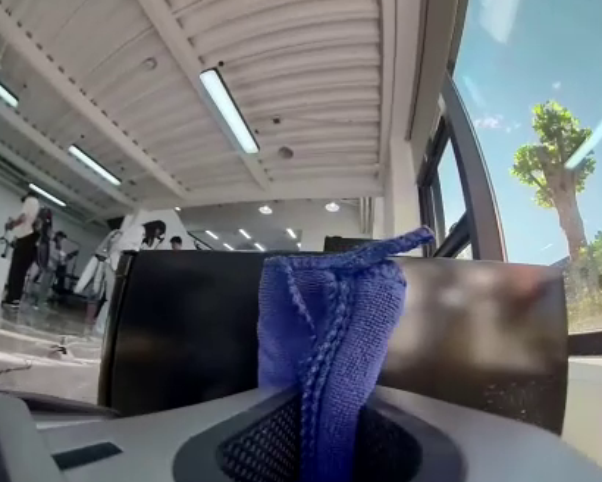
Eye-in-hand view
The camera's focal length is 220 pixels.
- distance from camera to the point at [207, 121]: 296cm
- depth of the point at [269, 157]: 357cm
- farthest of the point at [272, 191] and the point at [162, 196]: The point at [162, 196]
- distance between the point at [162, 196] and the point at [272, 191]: 282cm
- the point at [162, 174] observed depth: 404cm
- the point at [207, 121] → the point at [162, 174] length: 179cm
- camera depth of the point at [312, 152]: 333cm
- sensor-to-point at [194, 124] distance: 301cm
